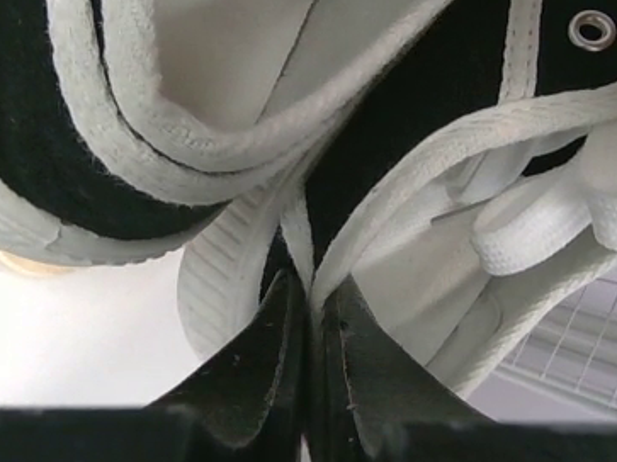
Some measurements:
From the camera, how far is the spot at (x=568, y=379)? 20.8 in
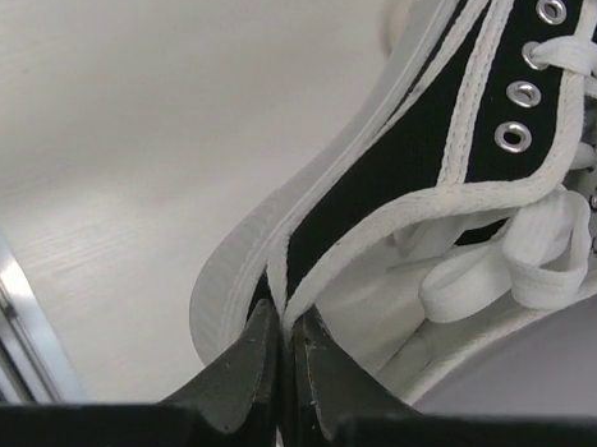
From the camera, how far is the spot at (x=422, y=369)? 6.0 in
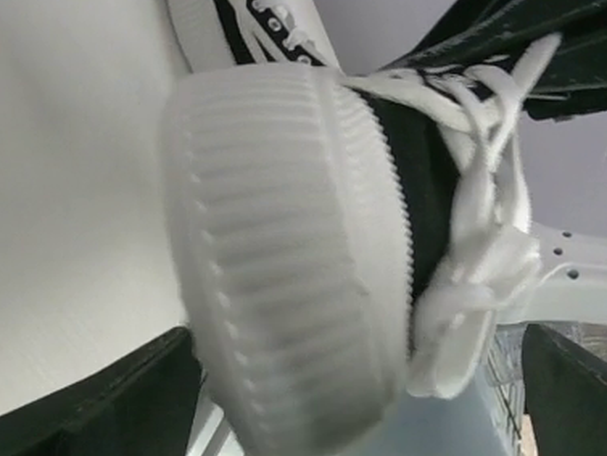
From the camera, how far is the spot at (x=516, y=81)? 7.3 in
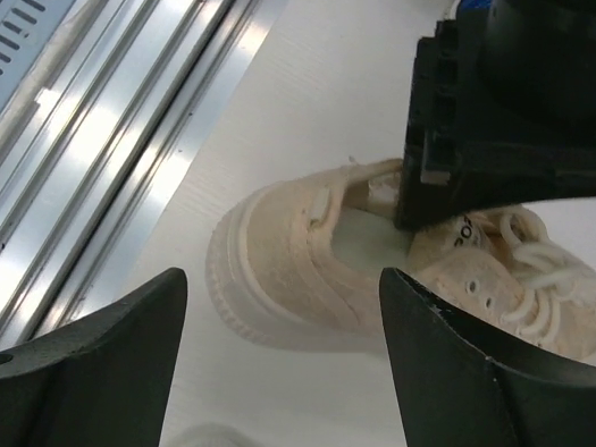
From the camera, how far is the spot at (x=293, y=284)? 7.1 in
